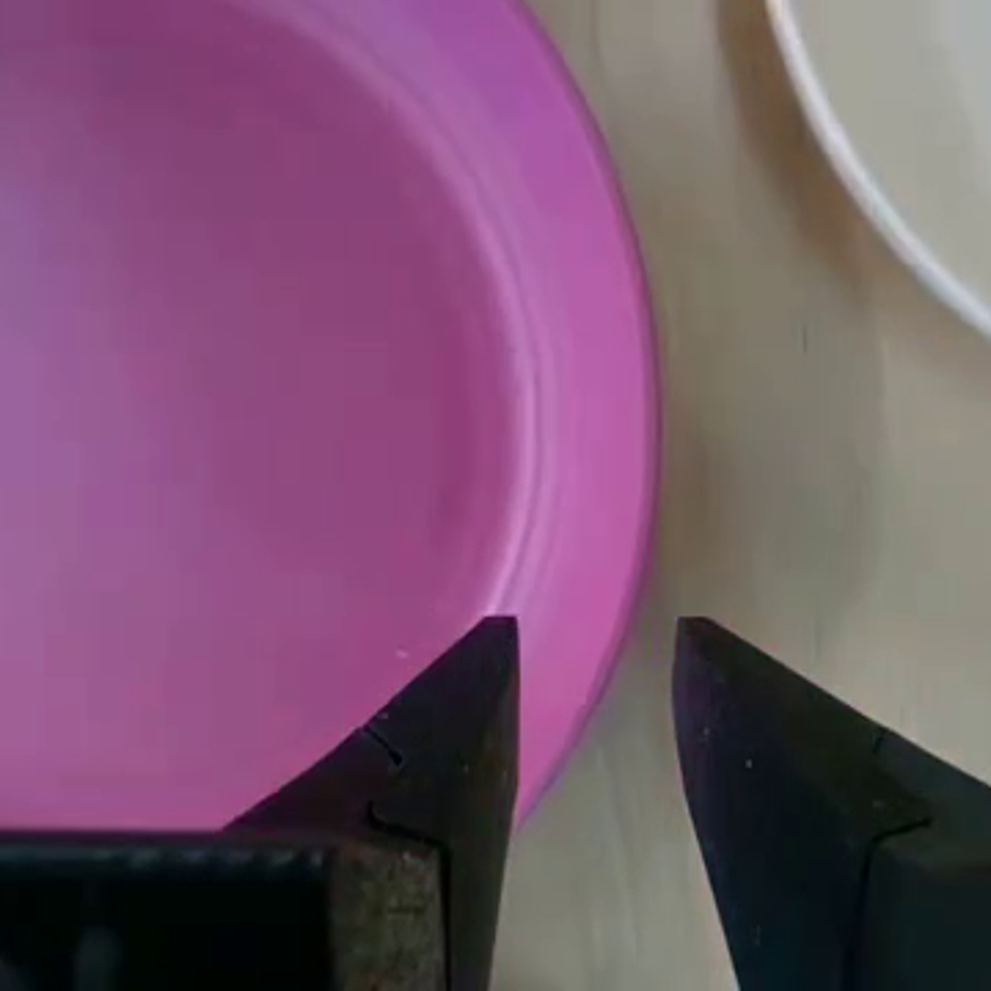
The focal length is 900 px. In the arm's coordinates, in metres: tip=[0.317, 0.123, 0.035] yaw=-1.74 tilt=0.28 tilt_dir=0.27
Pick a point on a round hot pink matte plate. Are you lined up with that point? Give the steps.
Round hot pink matte plate: pixel (139, 386)
Spot straight below the gripper: (614, 605)
Error right in the picture ≈ -0.082 m
Error up in the picture ≈ 0.035 m
Picture right, in the arm's axes = (cos(yaw), sin(yaw)) = (cos(-1.74), sin(-1.74)) = (-0.168, -0.986)
Picture up, in the arm's axes = (-sin(yaw), cos(yaw)) = (0.986, -0.168)
Move = error right × picture right + error up × picture up = -0.082 × (-0.168, -0.986) + 0.035 × (0.986, -0.168) = (0.048, 0.075) m
Goal = tip + move = (0.317, 0.123) + (0.048, 0.075) = (0.365, 0.198) m
Length of the move = √(0.048² + 0.075²) = 0.089 m
Lined up (within 0.02 m)? 0.089 ≥ 0.02, so no
